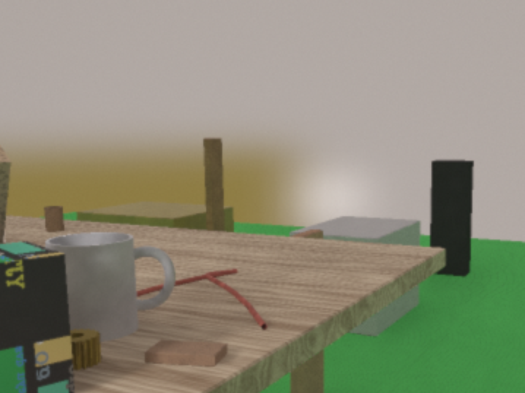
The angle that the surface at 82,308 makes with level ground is 90 deg.
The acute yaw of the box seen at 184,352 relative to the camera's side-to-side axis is 15 deg.
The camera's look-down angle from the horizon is 6 deg.
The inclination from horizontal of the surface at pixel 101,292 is 90 deg.
